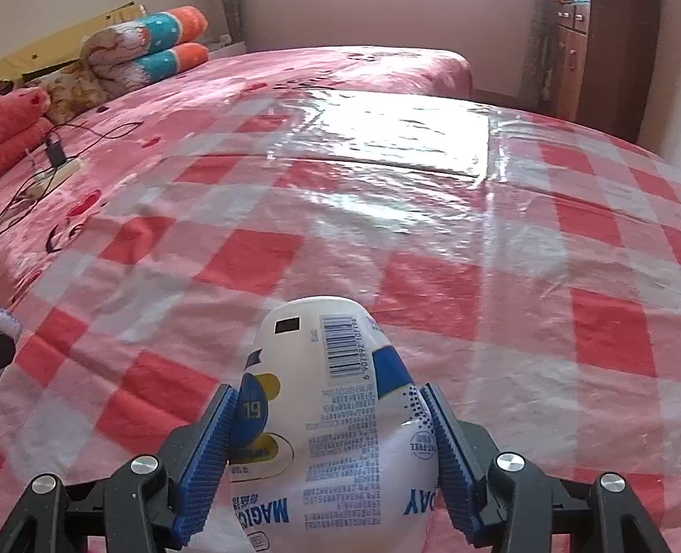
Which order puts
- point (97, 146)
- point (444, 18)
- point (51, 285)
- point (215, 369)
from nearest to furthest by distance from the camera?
1. point (215, 369)
2. point (51, 285)
3. point (97, 146)
4. point (444, 18)

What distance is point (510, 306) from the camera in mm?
182

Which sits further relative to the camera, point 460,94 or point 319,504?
point 460,94

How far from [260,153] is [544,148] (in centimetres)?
28.4

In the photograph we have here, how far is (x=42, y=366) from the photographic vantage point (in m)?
0.176

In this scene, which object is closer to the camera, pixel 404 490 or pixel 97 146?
pixel 404 490

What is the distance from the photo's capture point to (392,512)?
76 mm

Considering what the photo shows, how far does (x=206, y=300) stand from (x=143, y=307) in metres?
0.045

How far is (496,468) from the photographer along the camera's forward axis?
0.068 meters

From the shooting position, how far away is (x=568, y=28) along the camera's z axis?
3.947 feet

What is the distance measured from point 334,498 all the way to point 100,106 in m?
1.976

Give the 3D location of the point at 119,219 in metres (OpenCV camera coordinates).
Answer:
(-0.197, -0.054, 0.285)

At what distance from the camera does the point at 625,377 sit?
0.464ft

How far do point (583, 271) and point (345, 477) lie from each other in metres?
0.198

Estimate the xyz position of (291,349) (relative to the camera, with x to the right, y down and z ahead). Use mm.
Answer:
(-13, 20, 99)

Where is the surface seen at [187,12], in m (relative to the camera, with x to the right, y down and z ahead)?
(-0.858, -1.540, 1.579)

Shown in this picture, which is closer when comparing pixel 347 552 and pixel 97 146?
pixel 347 552

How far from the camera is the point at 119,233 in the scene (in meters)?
0.269

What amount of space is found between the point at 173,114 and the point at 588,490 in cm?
111.6

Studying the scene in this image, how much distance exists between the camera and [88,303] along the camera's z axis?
214 millimetres

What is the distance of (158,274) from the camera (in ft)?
0.740

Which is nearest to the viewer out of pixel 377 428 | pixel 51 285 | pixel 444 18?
pixel 377 428

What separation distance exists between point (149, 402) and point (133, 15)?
271.0 centimetres
